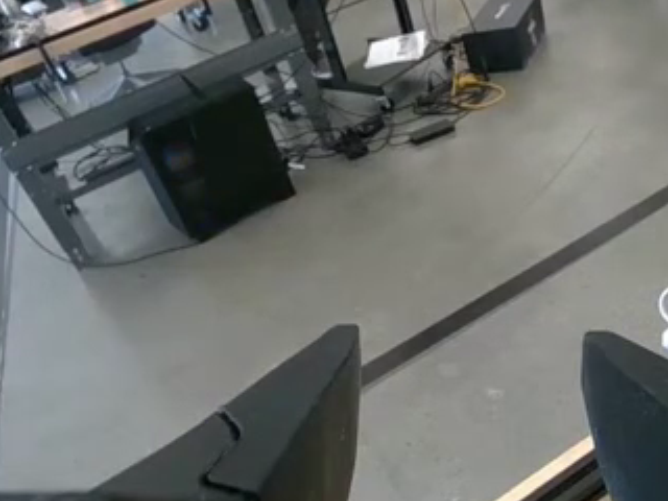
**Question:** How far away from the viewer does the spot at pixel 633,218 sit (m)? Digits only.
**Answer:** 1.99

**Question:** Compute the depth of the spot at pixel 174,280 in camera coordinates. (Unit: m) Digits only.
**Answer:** 2.55

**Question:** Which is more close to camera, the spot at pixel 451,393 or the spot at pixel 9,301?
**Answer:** spot at pixel 451,393

